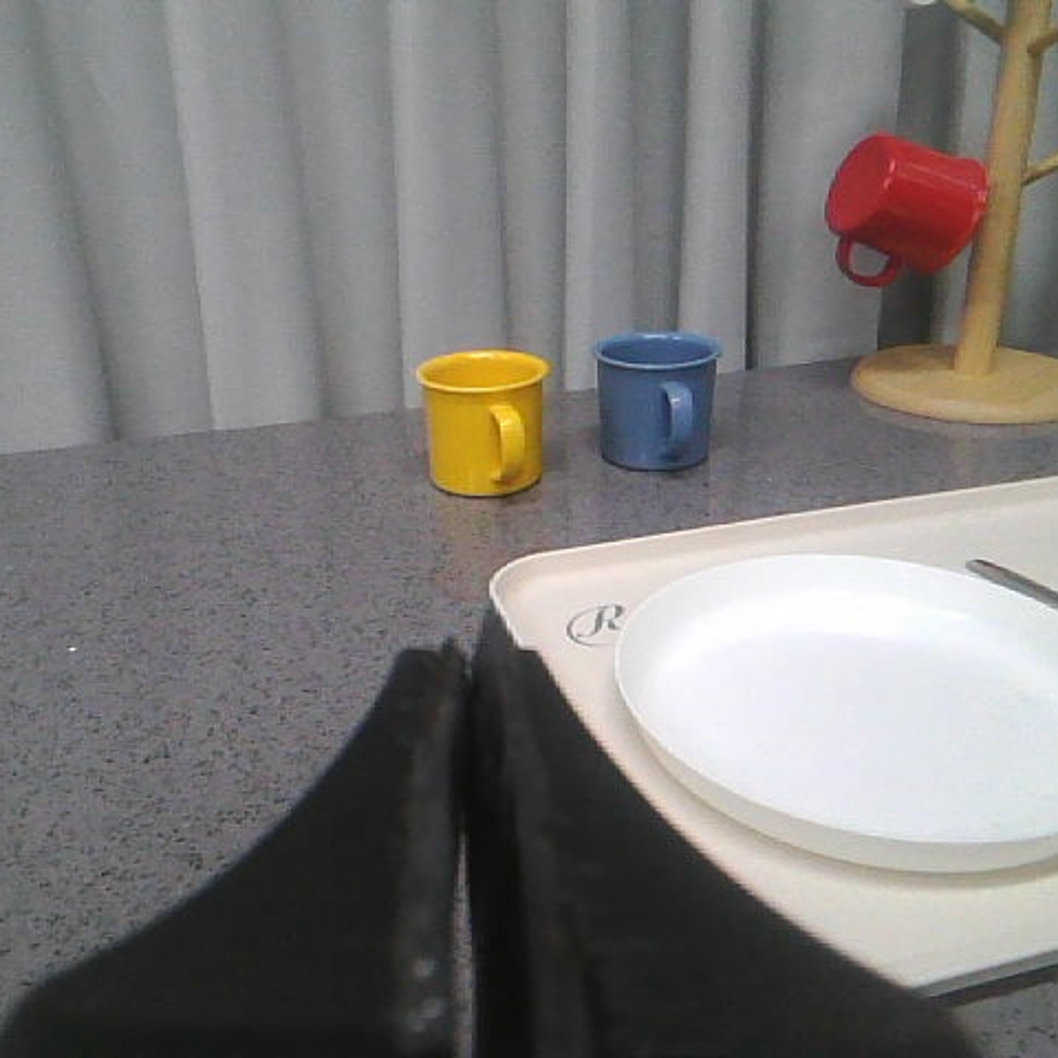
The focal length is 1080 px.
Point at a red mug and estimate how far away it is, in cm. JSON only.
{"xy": [904, 199], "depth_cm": 68.0}
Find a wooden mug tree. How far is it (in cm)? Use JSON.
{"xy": [973, 380], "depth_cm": 75.8}
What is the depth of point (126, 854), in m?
0.36
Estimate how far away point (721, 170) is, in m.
0.79
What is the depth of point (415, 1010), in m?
0.06
